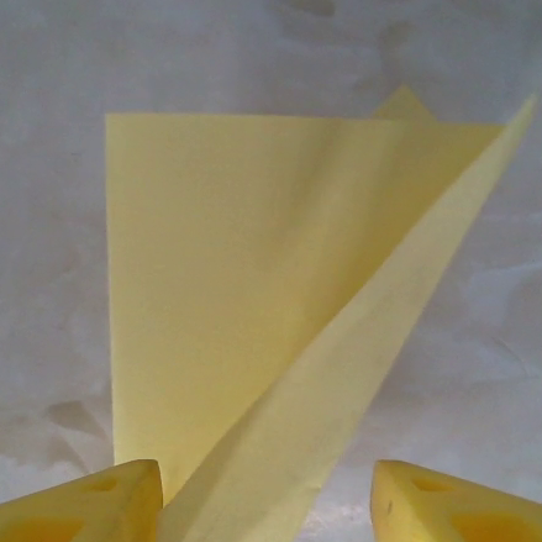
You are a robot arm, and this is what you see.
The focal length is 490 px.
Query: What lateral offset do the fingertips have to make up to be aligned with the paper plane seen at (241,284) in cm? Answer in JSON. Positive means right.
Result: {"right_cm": -0.6}
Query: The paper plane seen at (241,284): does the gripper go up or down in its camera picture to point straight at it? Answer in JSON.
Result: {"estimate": "up"}
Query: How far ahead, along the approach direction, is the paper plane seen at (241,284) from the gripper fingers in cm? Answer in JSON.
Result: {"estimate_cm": 4.1}
